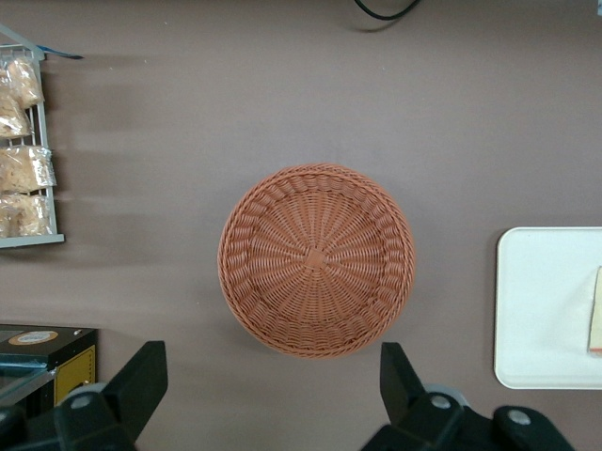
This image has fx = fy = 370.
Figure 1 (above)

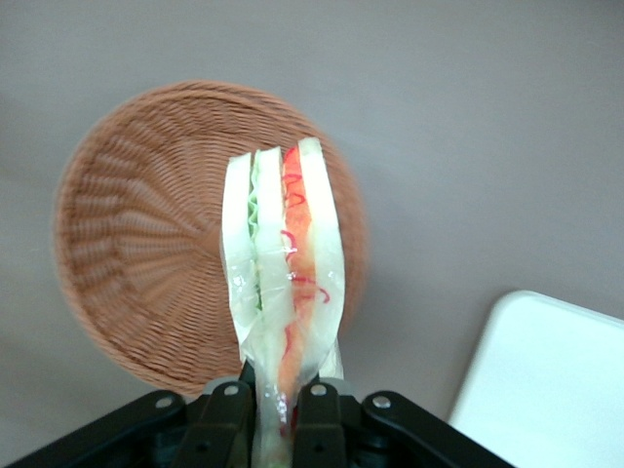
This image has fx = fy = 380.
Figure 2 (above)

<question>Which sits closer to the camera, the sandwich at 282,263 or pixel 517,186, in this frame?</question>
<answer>The sandwich at 282,263.</answer>
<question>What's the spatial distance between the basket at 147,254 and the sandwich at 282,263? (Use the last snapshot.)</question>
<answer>30.9 centimetres.</answer>
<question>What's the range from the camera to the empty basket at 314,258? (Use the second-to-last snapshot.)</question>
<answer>58.9 centimetres.</answer>
